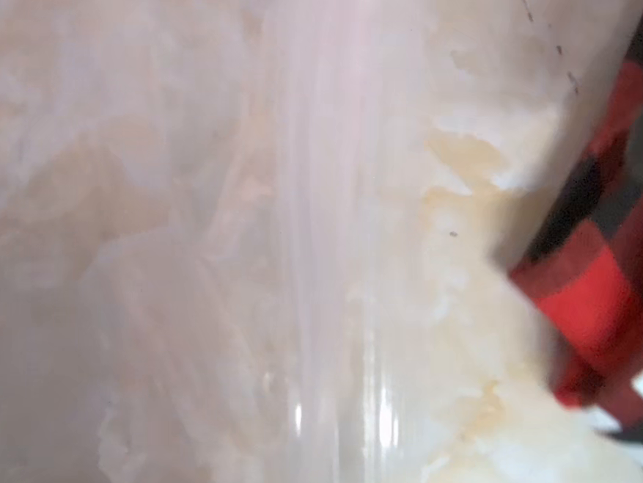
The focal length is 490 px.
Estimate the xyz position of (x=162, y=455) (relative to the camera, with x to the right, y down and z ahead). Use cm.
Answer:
(-3.9, 4.9, 11.6)

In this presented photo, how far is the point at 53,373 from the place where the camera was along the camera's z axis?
11.3cm

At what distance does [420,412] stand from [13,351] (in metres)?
0.106

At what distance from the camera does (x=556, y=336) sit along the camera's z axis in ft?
0.512

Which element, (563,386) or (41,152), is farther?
(563,386)

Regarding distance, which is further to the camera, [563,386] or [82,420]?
[563,386]

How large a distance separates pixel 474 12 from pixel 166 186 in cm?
11.5

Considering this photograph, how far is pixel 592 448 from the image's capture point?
6.00 inches

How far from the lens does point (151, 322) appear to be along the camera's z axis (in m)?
0.122

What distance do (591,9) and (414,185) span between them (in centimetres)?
9.8

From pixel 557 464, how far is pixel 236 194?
12.0 centimetres

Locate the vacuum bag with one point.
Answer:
[331,217]

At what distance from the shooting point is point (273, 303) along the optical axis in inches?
5.18

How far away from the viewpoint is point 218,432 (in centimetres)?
12.1

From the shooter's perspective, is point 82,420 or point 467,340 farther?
point 467,340

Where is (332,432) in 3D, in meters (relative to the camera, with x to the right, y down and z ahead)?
(0.003, 0.048, 0.129)

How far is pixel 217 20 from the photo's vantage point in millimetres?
143

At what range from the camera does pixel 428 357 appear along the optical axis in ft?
0.466
